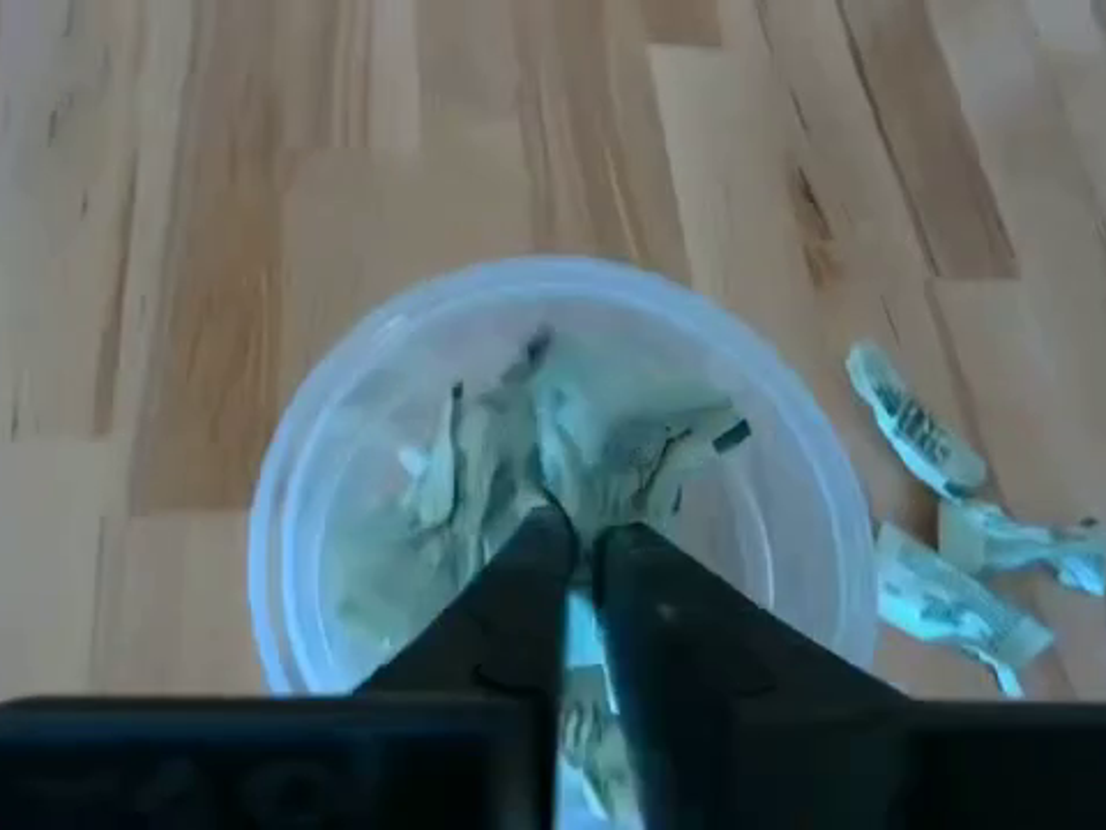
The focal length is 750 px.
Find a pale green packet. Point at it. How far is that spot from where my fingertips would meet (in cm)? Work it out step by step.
Where the fingertips would meet: at (593, 552), depth ≈ 11.0 cm
Pale green packet: at (936, 453), depth ≈ 23.6 cm
Forward = object depth − fingertip depth = 23.6 − 11.0 = 12.6 cm
Right of the fingertips ≈ 12.1 cm
Down from the fingertips ≈ -0.9 cm
Total distance = √(forward² + right² + down²) = √(12.6² + 12.1² + (-0.9)²) = 17.5 cm
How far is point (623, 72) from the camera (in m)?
0.279
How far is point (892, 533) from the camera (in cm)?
22.4
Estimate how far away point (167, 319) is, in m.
0.215
